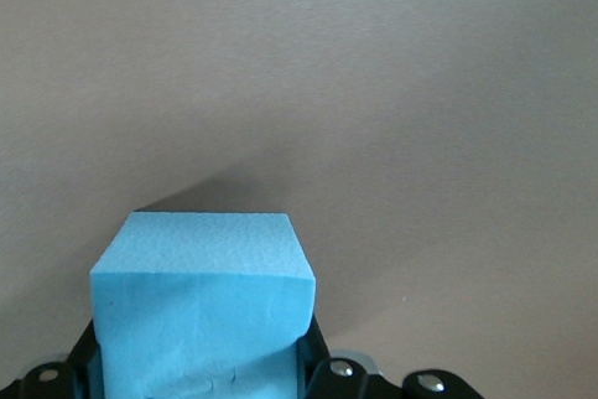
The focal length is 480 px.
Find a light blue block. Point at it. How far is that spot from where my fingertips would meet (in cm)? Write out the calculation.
Where the fingertips would meet: at (205, 324), depth ≈ 16.4 cm
Light blue block: at (202, 296), depth ≈ 12.7 cm
Ahead = object depth − fingertip depth = 12.7 − 16.4 = -3.7 cm
Right of the fingertips ≈ 0.2 cm
Down from the fingertips ≈ -2.1 cm
Straight-line distance = √(ahead² + right² + down²) = √((-3.7)² + 0.2² + (-2.1)²) = 4.3 cm
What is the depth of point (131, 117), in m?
0.174
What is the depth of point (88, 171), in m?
0.176
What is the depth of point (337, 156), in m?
0.180
